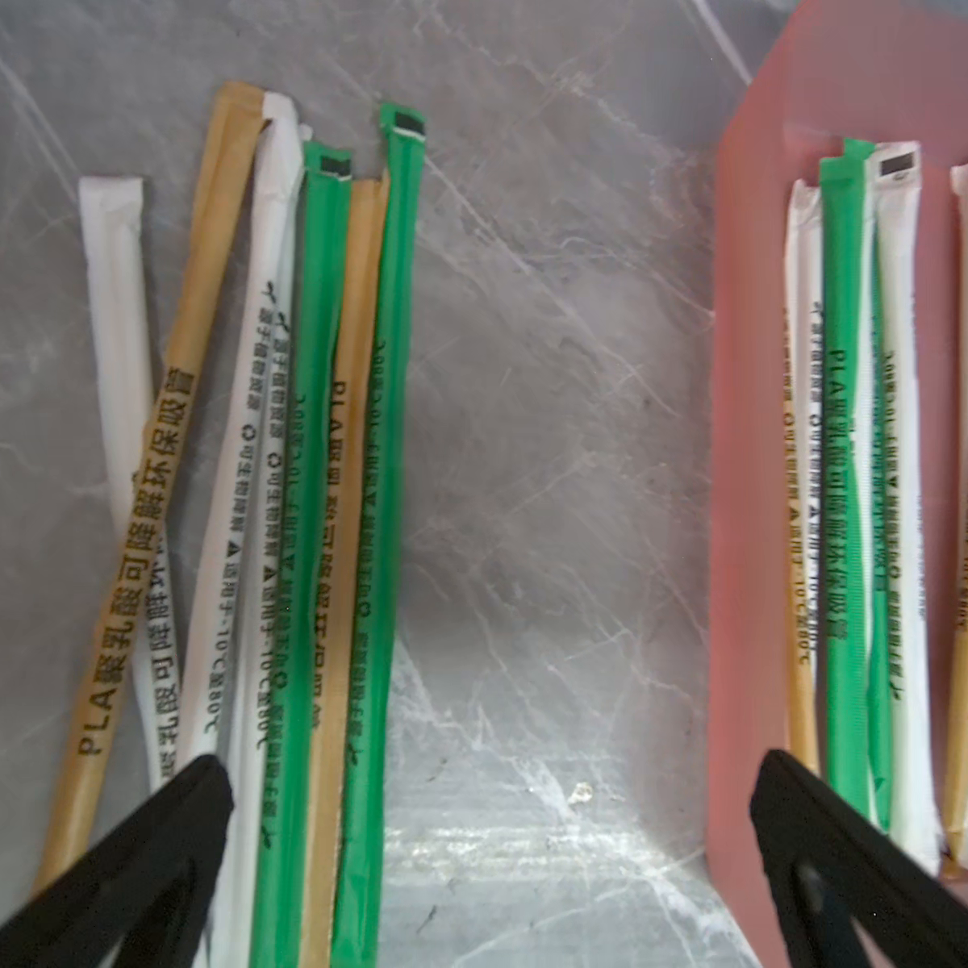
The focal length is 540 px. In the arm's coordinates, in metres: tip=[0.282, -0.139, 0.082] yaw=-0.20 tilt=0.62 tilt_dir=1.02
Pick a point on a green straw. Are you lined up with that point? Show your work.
Green straw: pixel (283, 811)
Spot straight below the gripper: (445, 684)
Offset right in the image ~ -0.044 m
Offset up in the image ~ -0.026 m
Image right, in the arm's axes = (cos(yaw), sin(yaw)) = (cos(-0.20), sin(-0.20)) = (0.980, -0.199)
Image up, in the arm's axes = (-sin(yaw), cos(yaw)) = (0.199, 0.980)
Move = offset right * image right + offset up * image up = -0.044 * (0.980, -0.199) + (-0.026) * (0.199, 0.980) = (-0.048, -0.017) m
Target = tip + move = (0.282, -0.139) + (-0.048, -0.017) = (0.234, -0.156) m
Length of the move = sqrt((-0.048)**2 + (-0.017)**2) = 0.051 m
Lined up (within 0.02 m)? 0.051 >= 0.02, so no
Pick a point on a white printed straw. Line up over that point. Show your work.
White printed straw: pixel (106, 196)
Spot straight below the gripper: (445, 684)
Offset right in the image ~ -0.094 m
Offset up in the image ~ 0.128 m
Image right, in the arm's axes = (cos(yaw), sin(yaw)) = (cos(-0.20), sin(-0.20)) = (0.980, -0.199)
Image up, in the arm's axes = (-sin(yaw), cos(yaw)) = (0.199, 0.980)
Move = offset right * image right + offset up * image up = -0.094 * (0.980, -0.199) + 0.128 * (0.199, 0.980) = (-0.067, 0.144) m
Target = tip + move = (0.282, -0.139) + (-0.067, 0.144) = (0.215, 0.005) m
Length of the move = sqrt((-0.067)**2 + 0.144**2) = 0.159 m
Lined up before the move (within 0.02 m)? 0.159 >= 0.02, so no
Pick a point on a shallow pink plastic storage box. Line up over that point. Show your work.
Shallow pink plastic storage box: pixel (875, 68)
Spot straight below the gripper: (445, 684)
Offset right in the image ~ 0.132 m
Offset up in the image ~ 0.179 m
Image right, in the arm's axes = (cos(yaw), sin(yaw)) = (cos(-0.20), sin(-0.20)) = (0.980, -0.199)
Image up, in the arm's axes = (-sin(yaw), cos(yaw)) = (0.199, 0.980)
Move = offset right * image right + offset up * image up = 0.132 * (0.980, -0.199) + 0.179 * (0.199, 0.980) = (0.165, 0.149) m
Target = tip + move = (0.282, -0.139) + (0.165, 0.149) = (0.447, 0.010) m
Length of the move = sqrt(0.165**2 + 0.149**2) = 0.222 m
Lined up before the move (within 0.02 m)? 0.222 >= 0.02, so no
